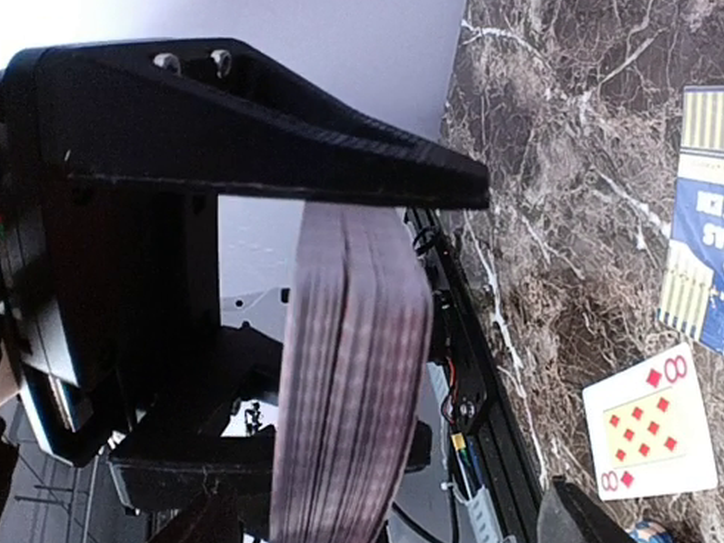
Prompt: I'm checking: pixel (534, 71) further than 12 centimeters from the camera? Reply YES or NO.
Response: YES

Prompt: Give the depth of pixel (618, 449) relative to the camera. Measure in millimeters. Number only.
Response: 218

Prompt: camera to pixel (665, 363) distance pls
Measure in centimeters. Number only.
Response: 19.0

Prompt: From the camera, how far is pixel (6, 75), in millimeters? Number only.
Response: 70

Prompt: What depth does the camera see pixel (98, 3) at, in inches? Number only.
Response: 15.8

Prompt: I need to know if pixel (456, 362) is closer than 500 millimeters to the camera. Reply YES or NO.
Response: YES

